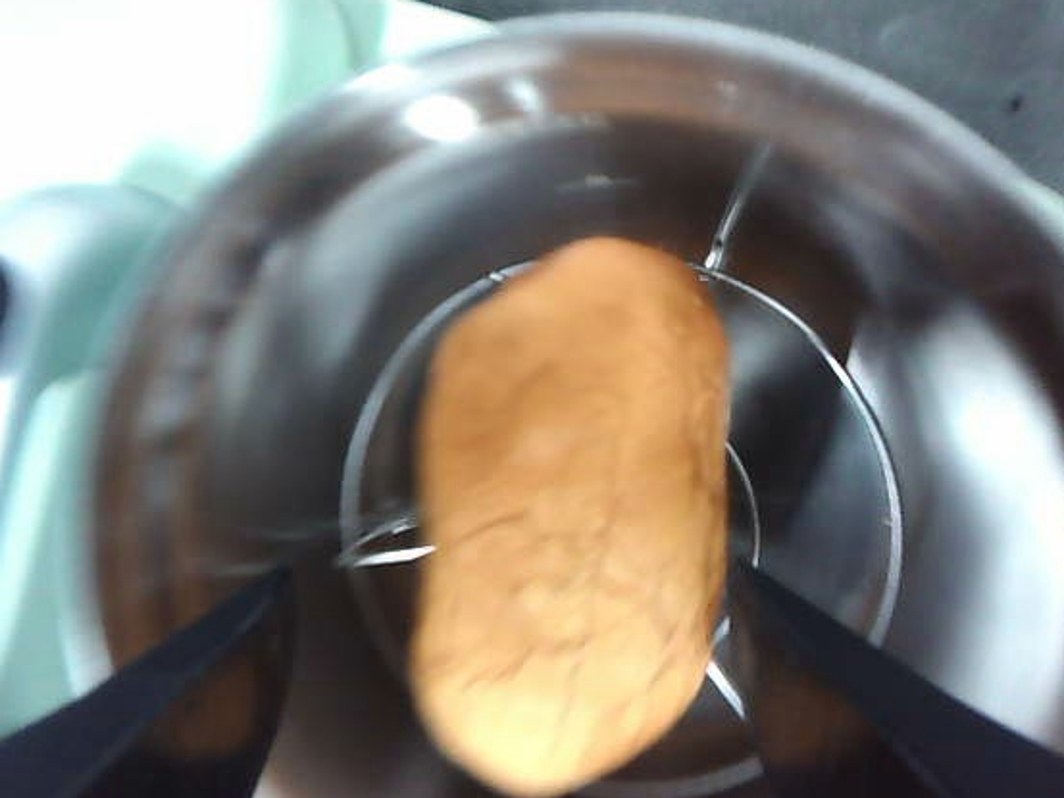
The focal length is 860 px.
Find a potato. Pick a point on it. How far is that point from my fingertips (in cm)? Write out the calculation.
Where the fingertips would meet: pixel (514, 593), depth ≈ 12.3 cm
Potato: pixel (570, 516), depth ≈ 13.3 cm
Forward = object depth - fingertip depth = 13.3 - 12.3 = 1.0 cm
Right of the fingertips ≈ 0.9 cm
Down from the fingertips ≈ -1.0 cm
Total distance = sqrt(forward^2 + right^2 + down^2) = sqrt(1.0^2 + 0.9^2 + (-1.0)^2) = 1.7 cm
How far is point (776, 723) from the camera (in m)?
0.10
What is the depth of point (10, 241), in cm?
15.3
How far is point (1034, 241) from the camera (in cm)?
11.6
